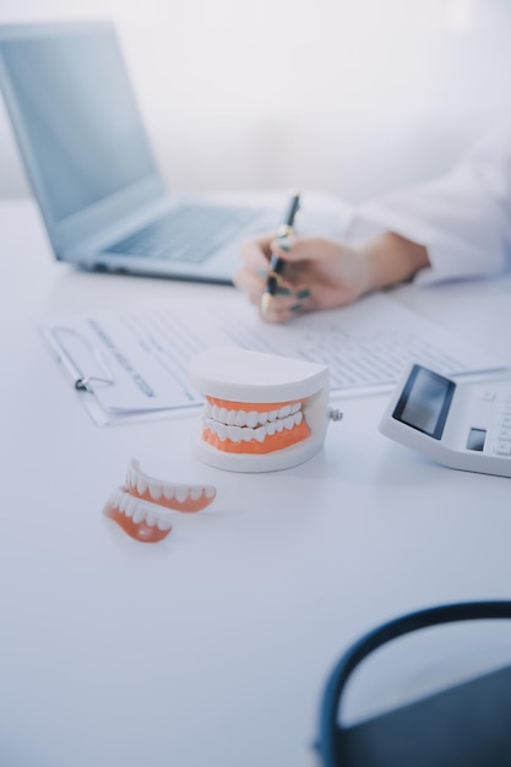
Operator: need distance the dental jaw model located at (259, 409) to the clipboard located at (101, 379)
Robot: They're about 149 mm apart.
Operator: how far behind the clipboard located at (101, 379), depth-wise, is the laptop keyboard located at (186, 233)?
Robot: The laptop keyboard located at (186, 233) is farther by 333 mm.
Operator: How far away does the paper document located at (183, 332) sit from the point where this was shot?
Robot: Somewhere near 988 mm.
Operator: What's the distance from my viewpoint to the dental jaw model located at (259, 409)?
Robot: The depth is 790 mm.
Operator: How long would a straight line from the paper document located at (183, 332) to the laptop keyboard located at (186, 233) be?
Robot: It comes to 258 mm.
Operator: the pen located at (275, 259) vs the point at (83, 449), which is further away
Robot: The more distant is the pen located at (275, 259).
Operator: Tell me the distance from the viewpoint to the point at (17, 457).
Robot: 809 mm.
